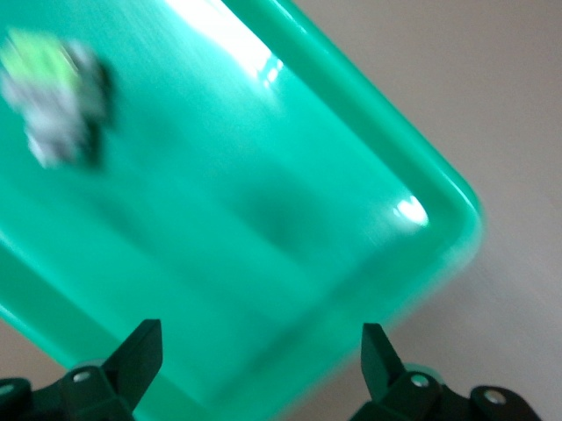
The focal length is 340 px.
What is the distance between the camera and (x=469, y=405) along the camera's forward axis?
9.9 centimetres

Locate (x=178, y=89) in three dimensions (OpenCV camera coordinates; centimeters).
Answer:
(-6.0, -7.2, 19.5)

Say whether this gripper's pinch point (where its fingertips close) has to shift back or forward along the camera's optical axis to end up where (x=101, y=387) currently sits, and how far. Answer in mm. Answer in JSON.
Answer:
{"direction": "back", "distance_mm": 66}

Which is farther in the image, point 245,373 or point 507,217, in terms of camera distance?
point 245,373

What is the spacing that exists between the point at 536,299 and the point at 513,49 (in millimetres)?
150

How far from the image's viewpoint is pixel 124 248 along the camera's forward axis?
0.726 feet

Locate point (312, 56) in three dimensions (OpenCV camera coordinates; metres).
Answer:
(0.014, -0.078, 0.168)

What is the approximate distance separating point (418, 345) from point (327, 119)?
0.16m

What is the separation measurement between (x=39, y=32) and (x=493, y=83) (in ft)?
0.84

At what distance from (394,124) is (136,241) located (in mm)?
171

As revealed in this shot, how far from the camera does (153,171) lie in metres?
0.21

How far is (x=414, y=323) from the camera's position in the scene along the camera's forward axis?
0.730 ft

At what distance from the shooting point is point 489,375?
0.23 metres

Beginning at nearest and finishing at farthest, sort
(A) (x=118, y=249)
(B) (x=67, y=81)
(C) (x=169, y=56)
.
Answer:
(B) (x=67, y=81) → (C) (x=169, y=56) → (A) (x=118, y=249)

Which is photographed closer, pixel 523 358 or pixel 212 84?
pixel 212 84

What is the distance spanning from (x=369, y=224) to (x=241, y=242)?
0.08 m

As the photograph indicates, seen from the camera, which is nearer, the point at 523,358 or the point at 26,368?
the point at 523,358

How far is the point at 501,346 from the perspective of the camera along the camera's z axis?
0.22m

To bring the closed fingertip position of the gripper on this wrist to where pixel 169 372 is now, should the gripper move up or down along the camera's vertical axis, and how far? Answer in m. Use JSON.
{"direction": "down", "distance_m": 0.052}

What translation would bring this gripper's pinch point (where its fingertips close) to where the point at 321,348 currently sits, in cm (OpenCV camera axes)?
(3.4, 2.2, 4.8)

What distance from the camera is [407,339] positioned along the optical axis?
0.23 metres

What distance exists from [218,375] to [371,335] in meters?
0.15

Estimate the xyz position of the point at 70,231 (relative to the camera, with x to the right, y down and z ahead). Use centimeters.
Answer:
(-13.9, 1.2, 22.1)

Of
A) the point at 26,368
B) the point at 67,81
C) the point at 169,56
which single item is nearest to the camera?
the point at 67,81

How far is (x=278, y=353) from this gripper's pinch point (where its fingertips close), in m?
0.07

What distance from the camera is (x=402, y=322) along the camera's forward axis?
0.22m

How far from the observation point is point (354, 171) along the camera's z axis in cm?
20.0
